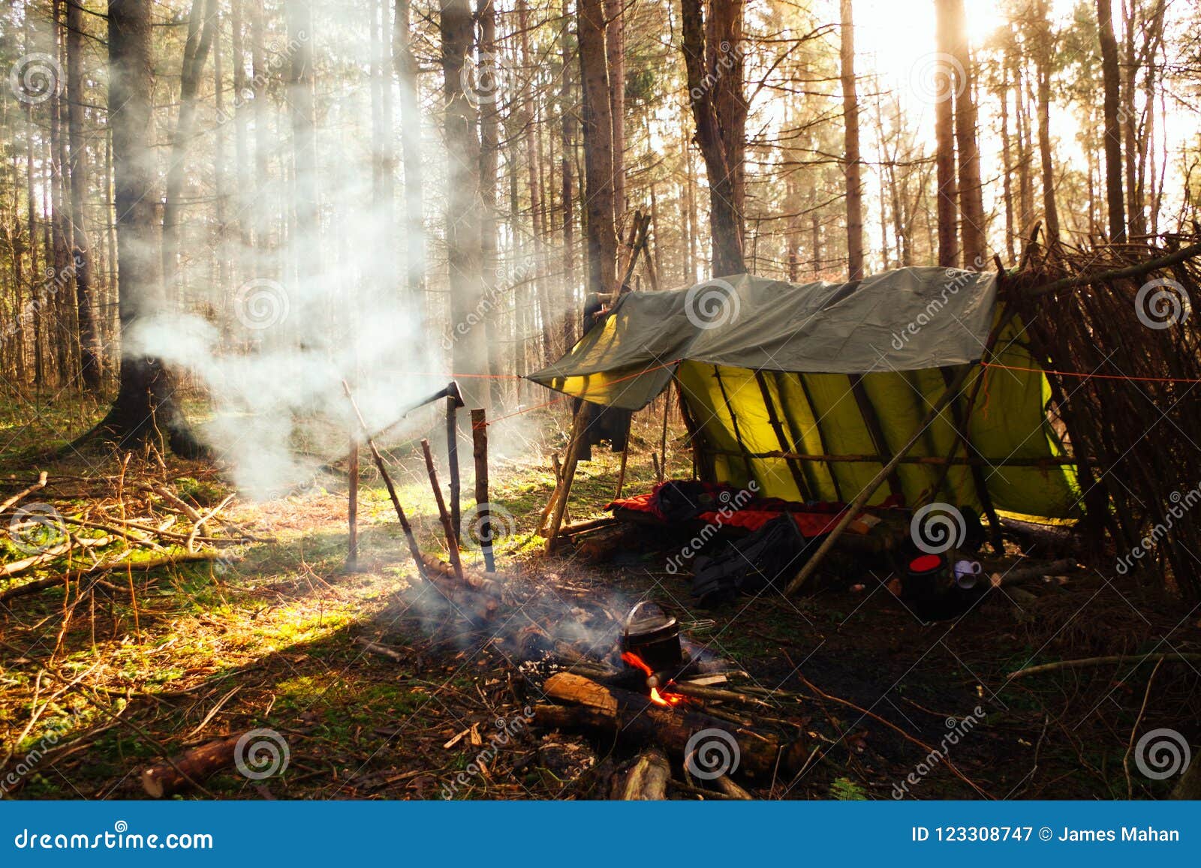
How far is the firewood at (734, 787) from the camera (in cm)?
310.4
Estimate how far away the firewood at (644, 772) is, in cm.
305.5
